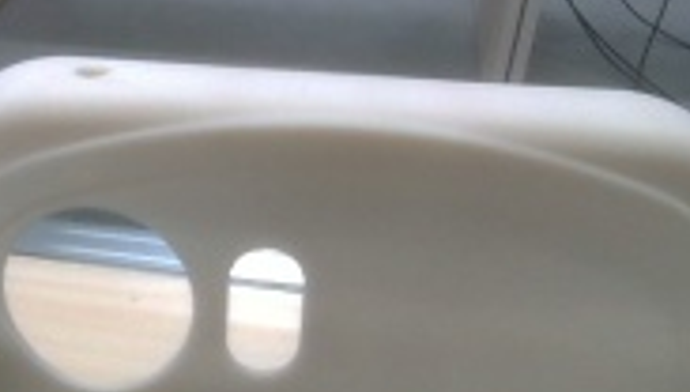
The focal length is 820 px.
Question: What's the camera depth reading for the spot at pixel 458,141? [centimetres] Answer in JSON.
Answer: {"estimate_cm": 7.0}

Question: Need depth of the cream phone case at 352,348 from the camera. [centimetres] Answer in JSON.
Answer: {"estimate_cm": 7.7}

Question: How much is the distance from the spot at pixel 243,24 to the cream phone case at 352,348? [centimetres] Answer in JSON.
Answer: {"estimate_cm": 190.7}

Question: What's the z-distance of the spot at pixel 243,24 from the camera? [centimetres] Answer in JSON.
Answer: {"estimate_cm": 192.1}

